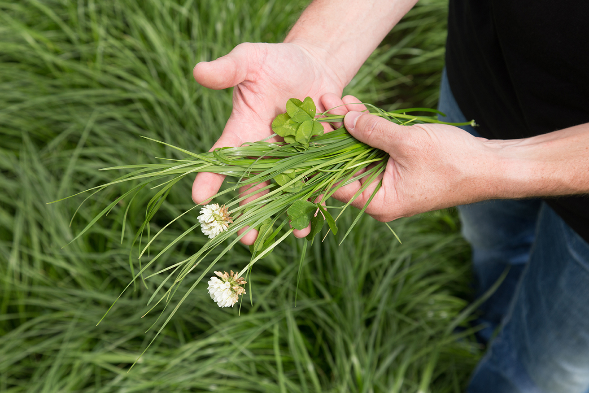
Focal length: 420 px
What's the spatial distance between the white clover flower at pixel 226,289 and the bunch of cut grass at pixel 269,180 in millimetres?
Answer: 132
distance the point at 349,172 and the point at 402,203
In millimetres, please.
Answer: 64
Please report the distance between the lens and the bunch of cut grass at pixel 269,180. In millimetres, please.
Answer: 454
